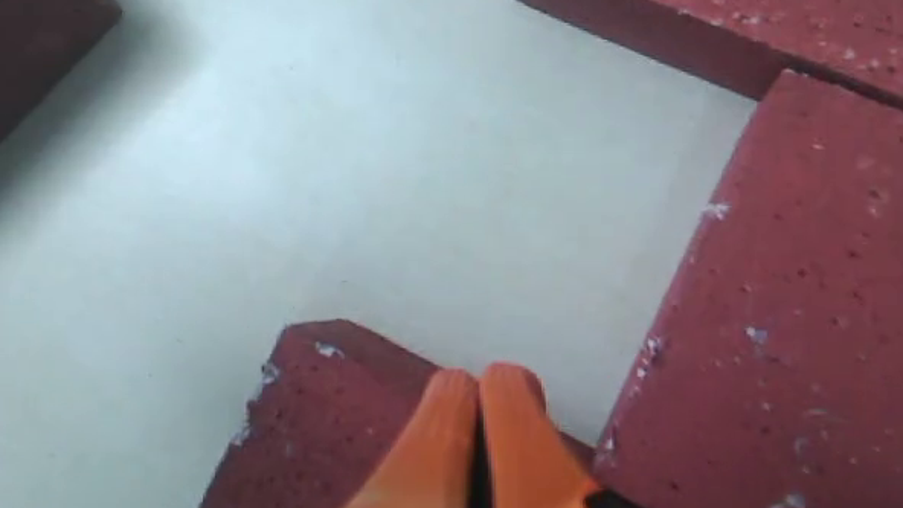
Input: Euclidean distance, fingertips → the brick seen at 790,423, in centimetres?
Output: 10.3
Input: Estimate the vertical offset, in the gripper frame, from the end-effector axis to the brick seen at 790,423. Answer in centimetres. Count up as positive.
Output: -4.0
